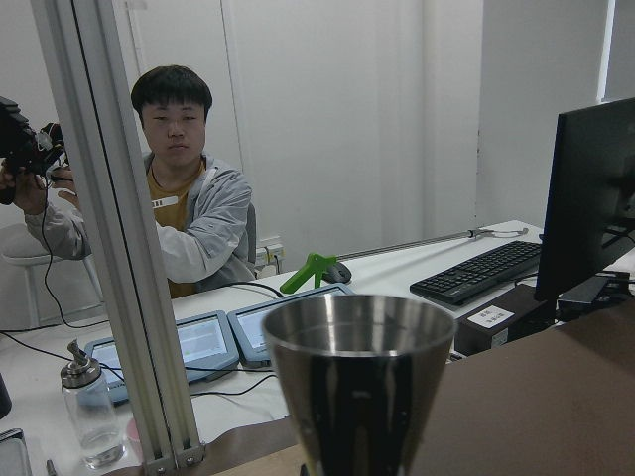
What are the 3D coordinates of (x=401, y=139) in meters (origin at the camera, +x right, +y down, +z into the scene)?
(0.456, -0.556, 2.529)

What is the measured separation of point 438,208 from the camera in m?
2.506

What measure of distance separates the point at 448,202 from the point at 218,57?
138.4 cm

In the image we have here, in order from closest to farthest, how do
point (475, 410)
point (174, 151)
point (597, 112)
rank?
point (475, 410), point (597, 112), point (174, 151)

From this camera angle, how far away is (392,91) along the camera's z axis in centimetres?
258.9

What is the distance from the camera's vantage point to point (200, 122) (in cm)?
120.3

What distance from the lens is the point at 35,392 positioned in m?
0.889

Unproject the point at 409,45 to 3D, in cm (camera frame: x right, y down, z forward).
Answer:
(46.6, -100.1, 236.0)

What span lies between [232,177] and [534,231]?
0.960 m

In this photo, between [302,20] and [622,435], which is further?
[302,20]

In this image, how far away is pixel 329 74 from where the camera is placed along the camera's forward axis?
2.530m

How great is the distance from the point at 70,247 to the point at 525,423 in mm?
1178

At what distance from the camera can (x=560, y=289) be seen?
2.703 feet

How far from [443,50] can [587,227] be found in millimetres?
1682

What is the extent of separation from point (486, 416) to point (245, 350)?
48.3 centimetres

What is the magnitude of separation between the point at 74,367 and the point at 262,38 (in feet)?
6.799

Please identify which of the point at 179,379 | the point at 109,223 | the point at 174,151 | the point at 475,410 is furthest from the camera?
the point at 174,151

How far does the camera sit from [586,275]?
0.878 meters

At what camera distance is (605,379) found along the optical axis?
634 millimetres

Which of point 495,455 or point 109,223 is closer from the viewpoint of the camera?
point 109,223

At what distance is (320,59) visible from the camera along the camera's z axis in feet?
8.155

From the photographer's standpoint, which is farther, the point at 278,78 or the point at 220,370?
the point at 278,78

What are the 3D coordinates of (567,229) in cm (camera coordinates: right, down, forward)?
(42.0, -1.9, 77.7)
